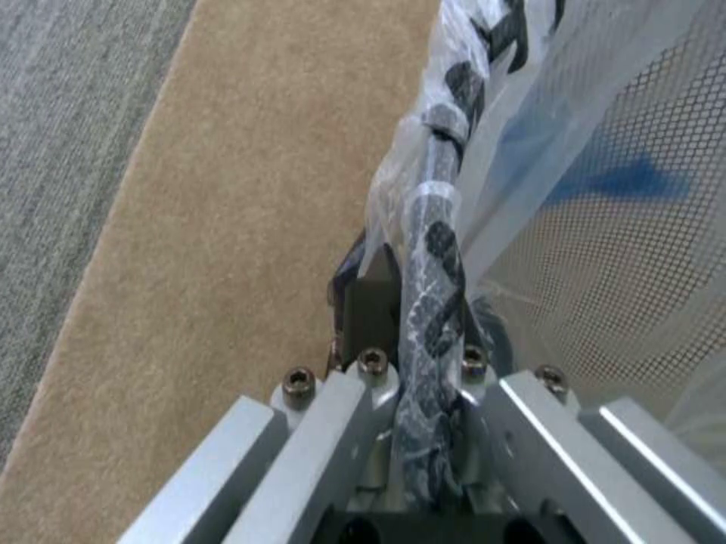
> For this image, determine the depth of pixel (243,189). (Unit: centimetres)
It's 44.6 cm away.
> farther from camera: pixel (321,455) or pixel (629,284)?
Pixel (629,284), by depth.
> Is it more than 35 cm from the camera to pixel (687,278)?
No.
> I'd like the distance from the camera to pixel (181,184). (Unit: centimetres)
It's roughly 43.4 cm from the lens.
